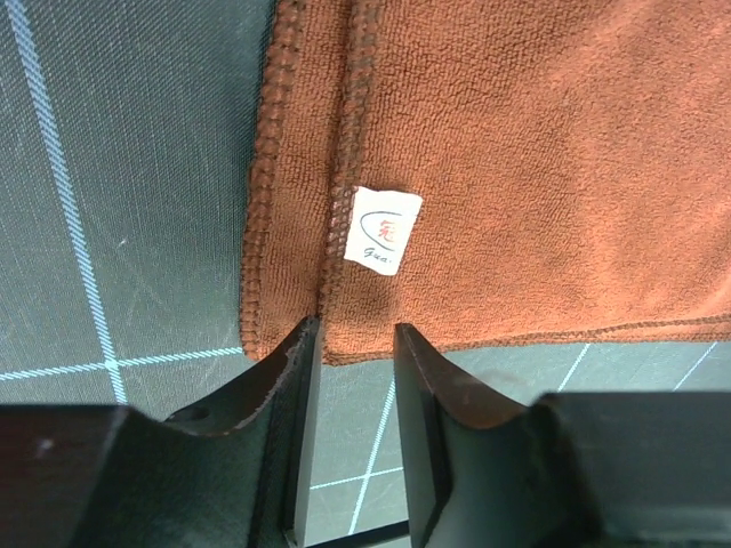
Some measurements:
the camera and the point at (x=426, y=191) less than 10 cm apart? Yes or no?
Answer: No.
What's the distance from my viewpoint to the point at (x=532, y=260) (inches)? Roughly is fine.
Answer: 6
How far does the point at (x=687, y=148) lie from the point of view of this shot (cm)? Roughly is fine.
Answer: 15
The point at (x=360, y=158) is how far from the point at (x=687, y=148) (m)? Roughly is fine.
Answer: 0.11
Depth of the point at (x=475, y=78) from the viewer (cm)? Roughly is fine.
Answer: 11
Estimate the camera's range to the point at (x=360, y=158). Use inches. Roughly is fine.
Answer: 5
